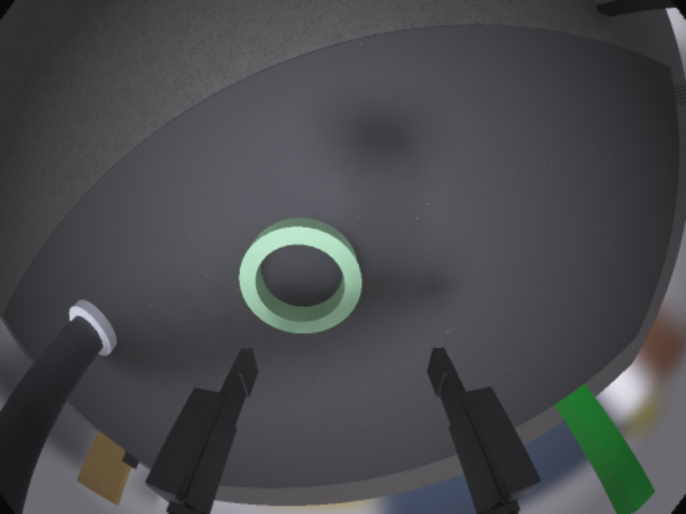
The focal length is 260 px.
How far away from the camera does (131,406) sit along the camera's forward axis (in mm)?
338

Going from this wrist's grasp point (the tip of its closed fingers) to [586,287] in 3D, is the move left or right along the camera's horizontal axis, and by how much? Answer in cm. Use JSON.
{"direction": "right", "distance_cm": 38.7}

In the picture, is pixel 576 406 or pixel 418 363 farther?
pixel 576 406

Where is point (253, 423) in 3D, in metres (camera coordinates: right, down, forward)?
(-0.145, 0.272, 0.345)

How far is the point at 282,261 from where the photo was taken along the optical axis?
228 mm

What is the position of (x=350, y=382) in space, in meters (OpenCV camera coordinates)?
(0.009, 0.160, 0.305)

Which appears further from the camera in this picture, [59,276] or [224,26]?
[224,26]

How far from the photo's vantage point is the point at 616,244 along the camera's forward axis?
0.255m

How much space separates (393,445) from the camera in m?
0.407

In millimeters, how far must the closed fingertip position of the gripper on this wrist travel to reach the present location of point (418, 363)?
192

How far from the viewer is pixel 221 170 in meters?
0.190

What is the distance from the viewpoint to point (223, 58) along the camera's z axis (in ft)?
2.197

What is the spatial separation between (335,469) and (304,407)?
0.976 ft

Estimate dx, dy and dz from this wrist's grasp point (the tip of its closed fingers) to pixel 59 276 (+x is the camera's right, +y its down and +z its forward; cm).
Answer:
(-41.3, -3.7, 6.4)

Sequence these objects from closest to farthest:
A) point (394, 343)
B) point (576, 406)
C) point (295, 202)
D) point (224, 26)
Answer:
point (295, 202)
point (394, 343)
point (224, 26)
point (576, 406)

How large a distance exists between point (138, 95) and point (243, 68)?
1.559 ft

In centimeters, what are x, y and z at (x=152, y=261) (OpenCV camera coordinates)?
(-19.8, 0.5, 21.8)

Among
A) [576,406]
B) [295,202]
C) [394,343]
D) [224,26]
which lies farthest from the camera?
[576,406]

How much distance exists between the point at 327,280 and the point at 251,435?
1.162 ft

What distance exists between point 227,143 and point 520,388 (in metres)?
0.590

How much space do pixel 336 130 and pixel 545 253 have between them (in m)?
0.275

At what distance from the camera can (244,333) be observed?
0.261 meters

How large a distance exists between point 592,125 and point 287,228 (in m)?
0.373

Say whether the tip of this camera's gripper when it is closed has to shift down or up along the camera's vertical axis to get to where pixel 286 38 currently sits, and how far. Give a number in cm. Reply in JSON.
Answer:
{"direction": "up", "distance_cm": 83.2}

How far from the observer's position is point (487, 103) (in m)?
0.178

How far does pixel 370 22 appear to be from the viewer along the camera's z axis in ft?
2.142

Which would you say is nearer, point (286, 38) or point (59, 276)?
point (59, 276)
